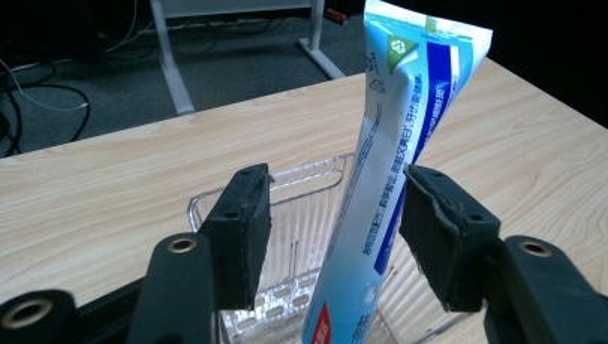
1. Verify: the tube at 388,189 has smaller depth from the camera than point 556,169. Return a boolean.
true
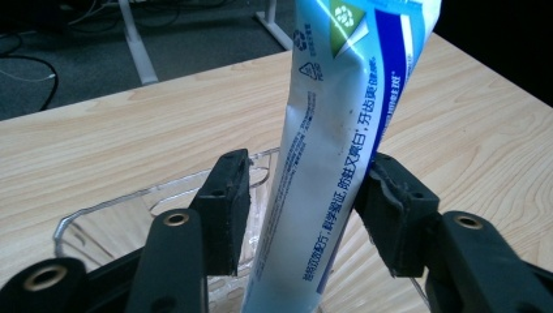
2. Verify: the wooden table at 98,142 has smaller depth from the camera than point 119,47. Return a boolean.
true
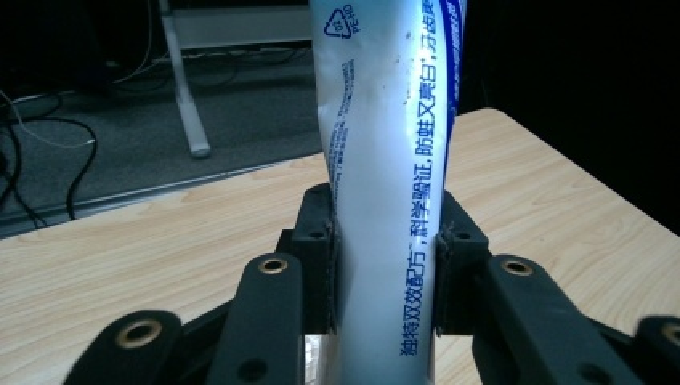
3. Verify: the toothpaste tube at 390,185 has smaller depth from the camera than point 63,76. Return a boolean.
true
